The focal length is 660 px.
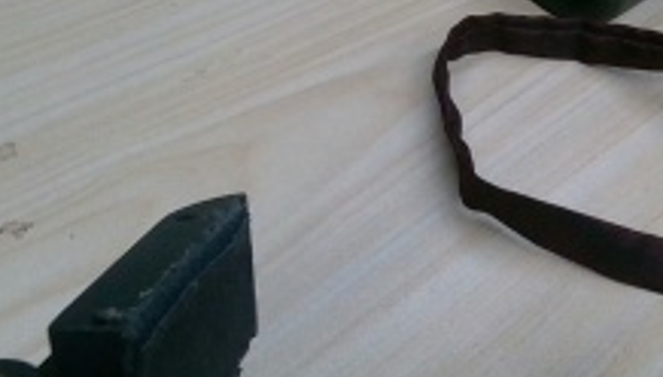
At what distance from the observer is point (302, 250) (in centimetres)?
17.2

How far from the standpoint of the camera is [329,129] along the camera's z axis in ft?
0.643

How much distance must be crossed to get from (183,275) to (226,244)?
0.035ft

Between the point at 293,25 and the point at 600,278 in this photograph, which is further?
the point at 293,25

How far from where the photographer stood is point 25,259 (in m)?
0.173

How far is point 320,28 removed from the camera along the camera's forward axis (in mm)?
221

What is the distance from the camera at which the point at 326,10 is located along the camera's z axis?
227 mm

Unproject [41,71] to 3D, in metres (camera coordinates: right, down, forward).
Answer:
(-0.085, -0.035, 0.211)

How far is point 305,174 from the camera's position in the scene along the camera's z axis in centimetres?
18.6

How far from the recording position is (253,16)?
8.85 inches

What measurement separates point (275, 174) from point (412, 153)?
1.53 inches

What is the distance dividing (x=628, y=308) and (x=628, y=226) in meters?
0.026

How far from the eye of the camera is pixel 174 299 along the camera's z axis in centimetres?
7.4

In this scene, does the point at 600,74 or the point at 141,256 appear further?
the point at 600,74

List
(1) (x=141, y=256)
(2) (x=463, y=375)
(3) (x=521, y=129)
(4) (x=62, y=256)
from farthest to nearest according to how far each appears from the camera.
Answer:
(3) (x=521, y=129) → (4) (x=62, y=256) → (2) (x=463, y=375) → (1) (x=141, y=256)

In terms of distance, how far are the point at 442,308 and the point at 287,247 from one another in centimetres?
4.2

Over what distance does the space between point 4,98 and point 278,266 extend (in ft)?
0.321

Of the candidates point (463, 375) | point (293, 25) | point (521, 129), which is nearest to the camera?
point (463, 375)

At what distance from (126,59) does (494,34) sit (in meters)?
0.116

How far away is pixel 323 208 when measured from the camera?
17.9 centimetres

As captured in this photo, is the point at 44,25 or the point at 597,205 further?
the point at 44,25

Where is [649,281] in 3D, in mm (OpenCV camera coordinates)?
(82, 24, 161)

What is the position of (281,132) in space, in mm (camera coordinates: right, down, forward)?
(-14, -16, 195)
